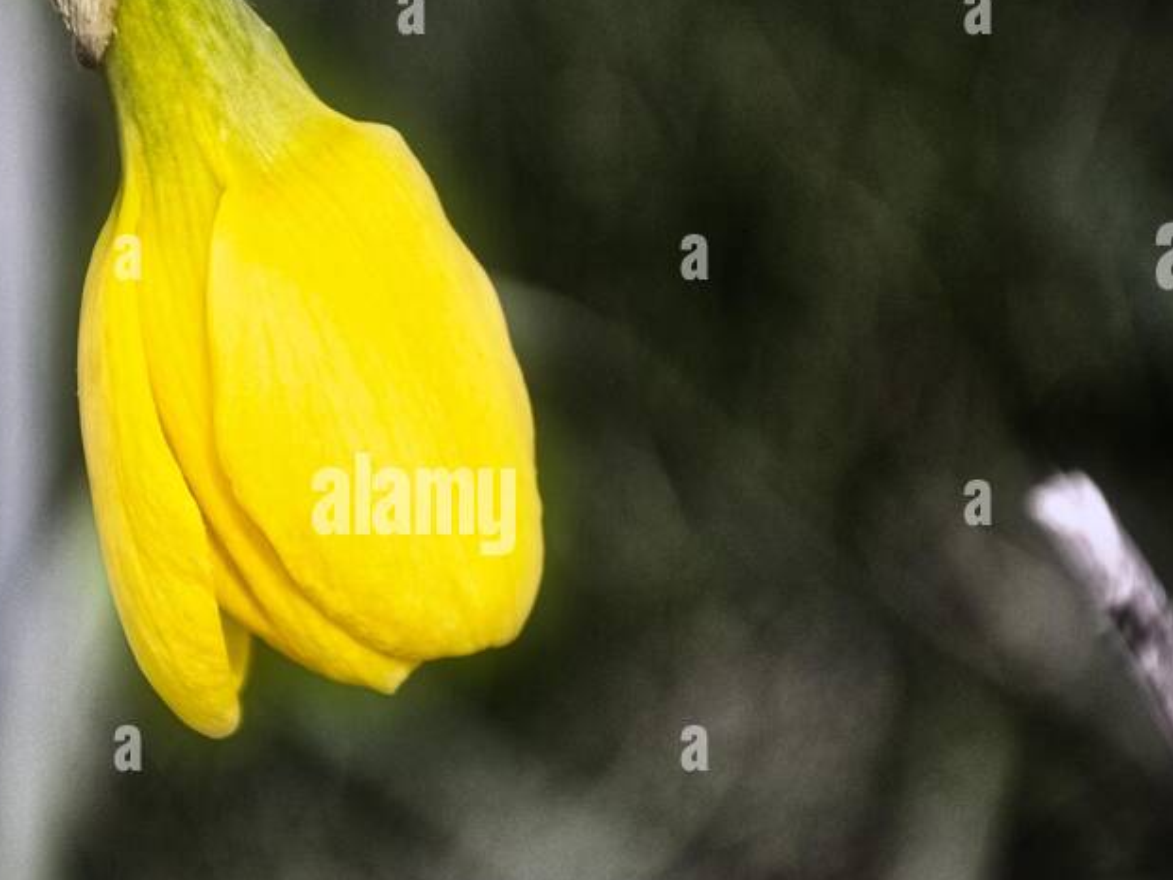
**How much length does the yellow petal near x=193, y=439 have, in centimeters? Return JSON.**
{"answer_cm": 3.3}

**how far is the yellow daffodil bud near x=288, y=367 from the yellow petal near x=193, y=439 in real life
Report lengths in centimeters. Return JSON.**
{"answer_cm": 0.7}

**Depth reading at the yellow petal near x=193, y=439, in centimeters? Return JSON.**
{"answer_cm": 18.5}

